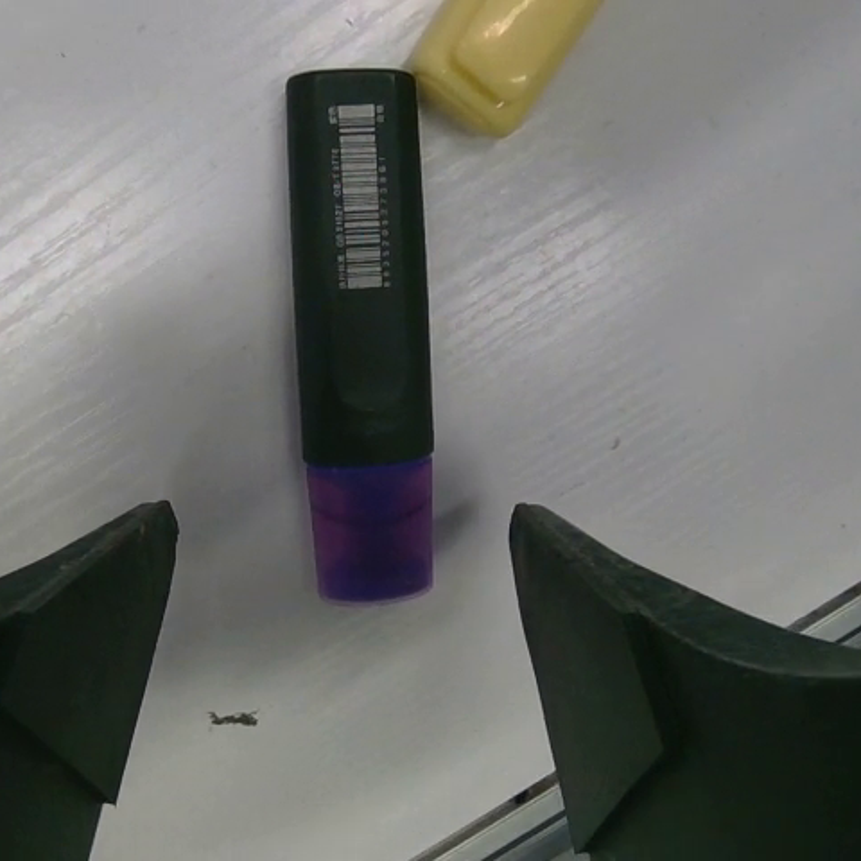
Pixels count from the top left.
Question: How far away does the lilac pen @ (354,124) sit from the point where this was shot? Measure in millimetres. A rough figure will do. Number only.
Answer: 126

Question: In 3D, how far are the fingertips from the pastel yellow pen @ (485,58)? Measure in millimetres. A rough figure will do. Number only.
Answer: 91

Question: gap between jaw tips and the purple pen cap @ (370,510)? Measure in millimetres. A rough figure will do. Number only.
Answer: 8

